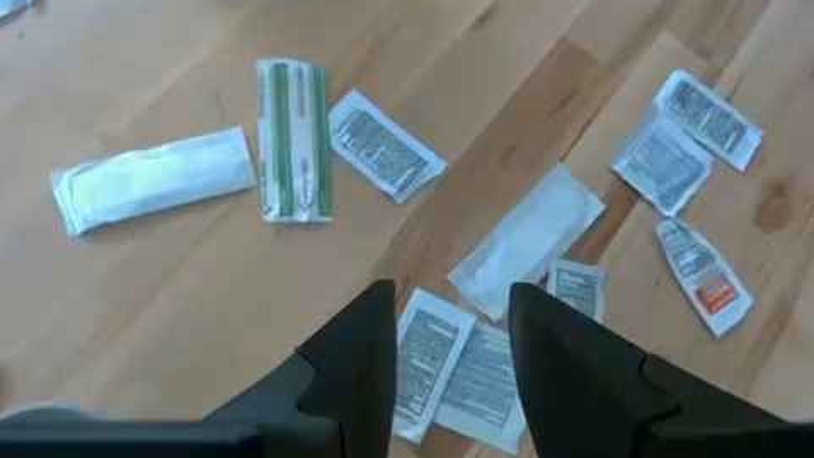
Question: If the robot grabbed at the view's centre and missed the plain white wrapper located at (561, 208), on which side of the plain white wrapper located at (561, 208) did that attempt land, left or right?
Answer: left

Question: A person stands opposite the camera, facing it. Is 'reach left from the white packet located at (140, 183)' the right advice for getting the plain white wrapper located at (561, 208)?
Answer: yes

